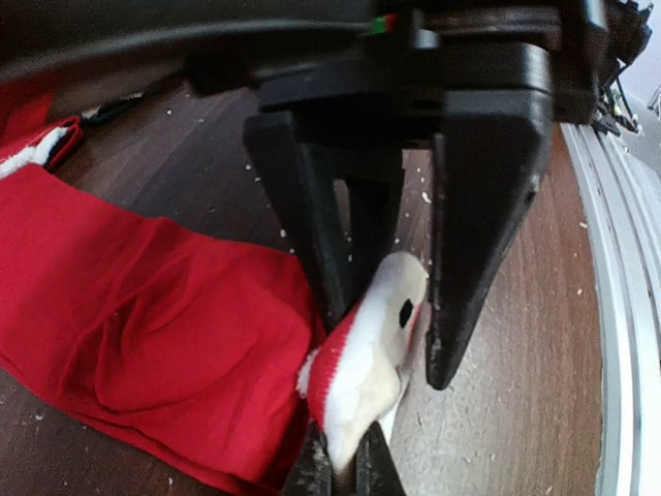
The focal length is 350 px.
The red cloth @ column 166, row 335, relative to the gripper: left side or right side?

left

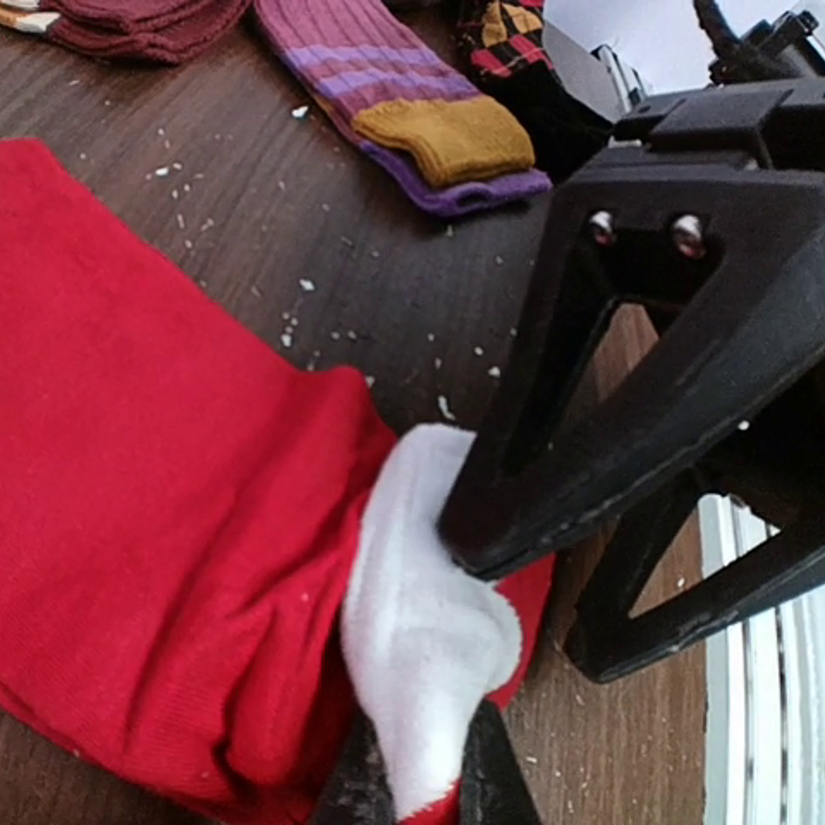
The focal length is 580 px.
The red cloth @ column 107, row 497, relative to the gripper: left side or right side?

left

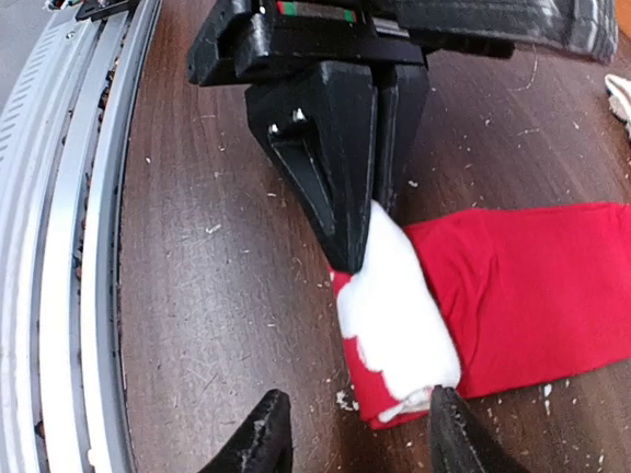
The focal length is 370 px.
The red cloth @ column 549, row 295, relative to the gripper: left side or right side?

right

